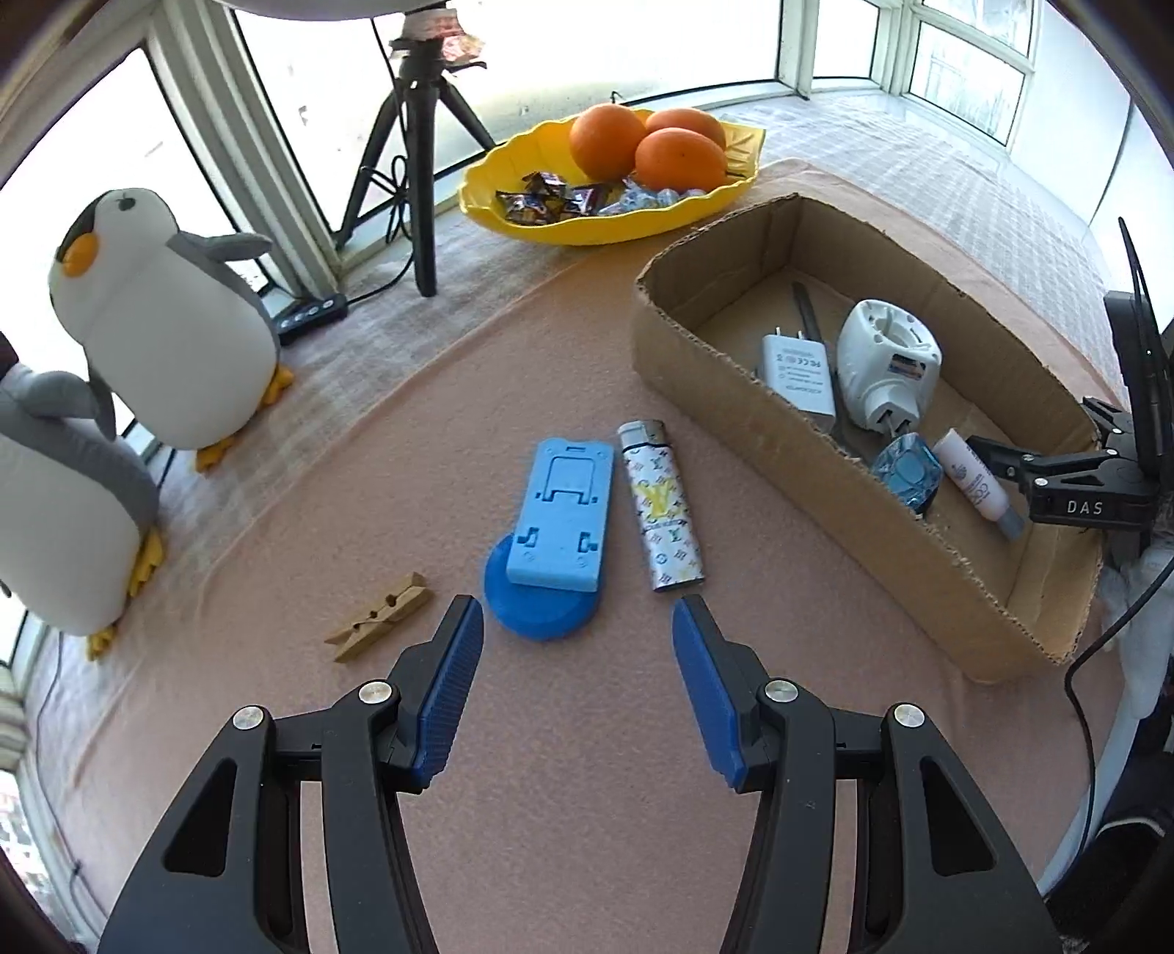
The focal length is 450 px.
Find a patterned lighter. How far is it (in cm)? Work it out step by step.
Pixel: (661, 507)
Edge pixels: (636, 509), (686, 497)
Size in the image = sqrt((686 - 636)**2 + (509 - 497)**2) = 51 px
Physical size ~ 2.3 cm
Distance = focal length * physical size / size in the image = 450 * 2.3 / 51 = 20.3 cm
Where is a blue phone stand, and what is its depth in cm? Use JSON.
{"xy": [562, 514], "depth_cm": 19.0}
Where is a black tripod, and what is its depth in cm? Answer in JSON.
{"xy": [419, 147], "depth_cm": 22.8}
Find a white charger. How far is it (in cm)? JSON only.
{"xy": [797, 371], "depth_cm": 19.1}
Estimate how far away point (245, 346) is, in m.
0.227
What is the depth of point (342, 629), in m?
0.180
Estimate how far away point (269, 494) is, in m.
0.233
